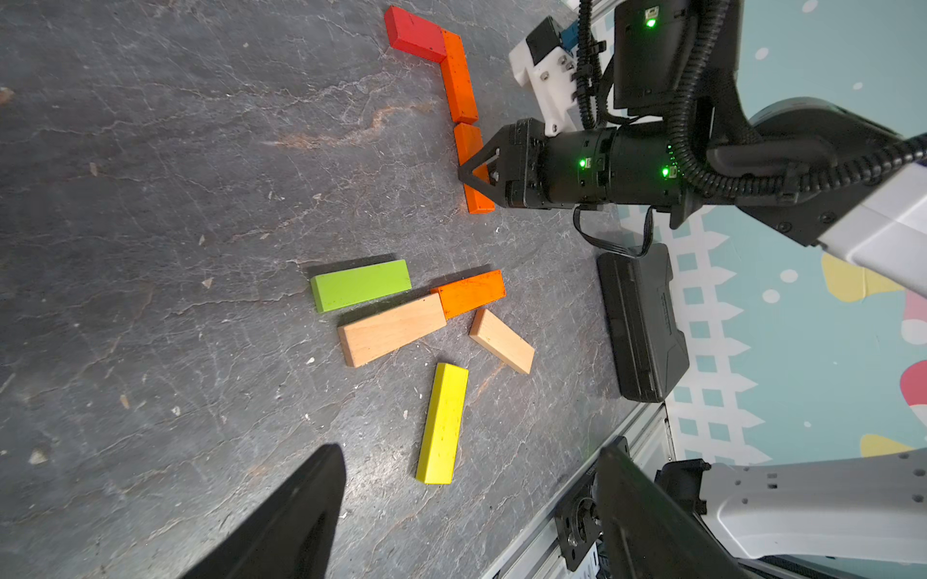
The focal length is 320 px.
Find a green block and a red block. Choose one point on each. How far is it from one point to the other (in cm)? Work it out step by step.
Green block: pixel (345, 288), depth ≈ 23.6 cm
Red block: pixel (416, 37), depth ≈ 31.5 cm
Difference in the image plane ≈ 23.1 cm
Depth difference = 31.5 - 23.6 = 7.9 cm
Total distance = √(difference in the image plane² + depth difference²) = √(23.1² + 7.9²) = 24.4 cm
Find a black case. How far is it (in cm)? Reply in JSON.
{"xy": [648, 340], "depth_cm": 49.6}
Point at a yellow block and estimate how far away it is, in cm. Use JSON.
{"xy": [445, 408], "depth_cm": 27.9}
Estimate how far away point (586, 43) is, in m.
0.246
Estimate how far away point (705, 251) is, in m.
0.584
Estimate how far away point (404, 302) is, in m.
0.284
